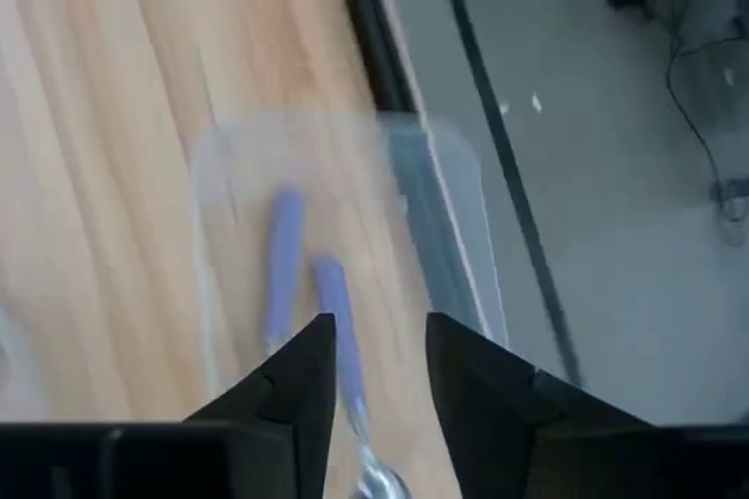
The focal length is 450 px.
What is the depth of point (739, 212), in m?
2.088
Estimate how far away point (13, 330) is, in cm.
20.2
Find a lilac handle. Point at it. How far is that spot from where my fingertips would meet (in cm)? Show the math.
Where the fingertips would meet: pixel (388, 330), depth ≈ 10.9 cm
Lilac handle: pixel (334, 298), depth ≈ 27.1 cm
Ahead = object depth - fingertip depth = 27.1 - 10.9 = 16.2 cm
Right of the fingertips ≈ -1.7 cm
Down from the fingertips ≈ 0.8 cm
Total distance = sqrt(ahead^2 + right^2 + down^2) = sqrt(16.2^2 + (-1.7)^2 + 0.8^2) = 16.3 cm
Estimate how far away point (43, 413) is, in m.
0.202
